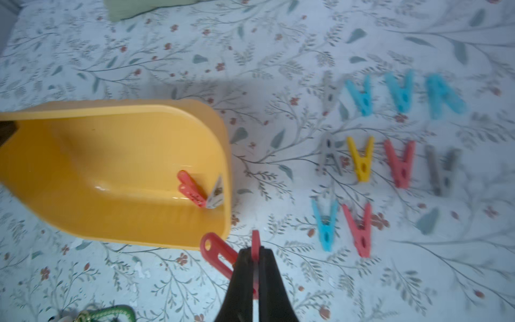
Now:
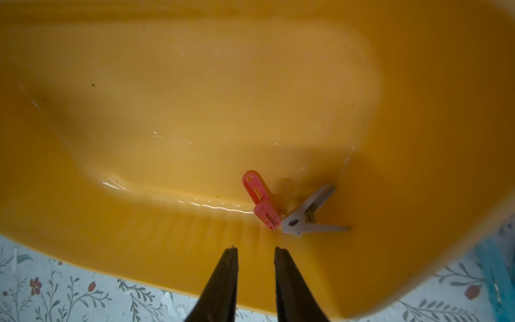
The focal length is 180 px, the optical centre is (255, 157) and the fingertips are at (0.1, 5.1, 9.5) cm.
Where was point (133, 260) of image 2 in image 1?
[116, 233]
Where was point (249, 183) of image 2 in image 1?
[181, 177]
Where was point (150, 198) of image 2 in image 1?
[127, 195]
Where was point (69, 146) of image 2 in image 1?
[80, 166]
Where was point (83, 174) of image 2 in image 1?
[87, 183]
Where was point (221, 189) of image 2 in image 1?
[171, 187]
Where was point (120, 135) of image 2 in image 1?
[111, 157]
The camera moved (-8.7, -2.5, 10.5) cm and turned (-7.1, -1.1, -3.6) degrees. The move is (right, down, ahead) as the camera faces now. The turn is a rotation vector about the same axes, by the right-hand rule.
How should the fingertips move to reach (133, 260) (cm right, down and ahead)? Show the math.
Same point in image 1: (116, 233)
Lens distortion: small
Corrected for the turn = (116, 233) rotated by (7.1, 1.1, 3.6) degrees = (123, 199)
Disparity in y = 199 - 260 = -61 px
Pixels from centre = 199 - 157 = 42 px
Depth = (focal length × move down - pixels from centre × move ahead) / disparity = (180 × (-2.5) - 42 × 10.5) / (-61) = (-450 - 441) / (-61) = -891 / (-61) = 14.6 cm
Right of the camera ≈ -9.9 cm
Down from the camera ≈ 7.8 cm
From the fingertips = (right, down, depth) - fingertips = (-9.9, 7.8, 14.6) - (0.1, 5.1, 9.5) = (-10.0, 2.7, 5.1) cm
Would the fingertips close on that exact spot? no
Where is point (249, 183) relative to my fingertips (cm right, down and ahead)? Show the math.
Same point in image 1: (181, 177)
Lens distortion: small
Corrected for the turn = (181, 177) rotated by (7.1, 1.1, 3.6) degrees = (185, 150)
Disparity in x = 185 - 249 = -64 px
Pixels from centre = 185 - 255 = -70 px
Depth = (focal length × move right - pixels from centre × move ahead) / disparity = (180 × (-8.7) - (-70) × 10.5) / (-64) = (-1566 - (-735)) / (-64) = -831 / (-64) = 13.0 cm
Right of the camera ≈ -0.4 cm
Down from the camera ≈ 1.7 cm
From the fingertips = (right, down, depth) - fingertips = (-0.4, 1.7, 13.0) - (0.1, 5.1, 9.5) = (-0.5, -3.4, 3.5) cm
Would the fingertips close on that exact spot? no
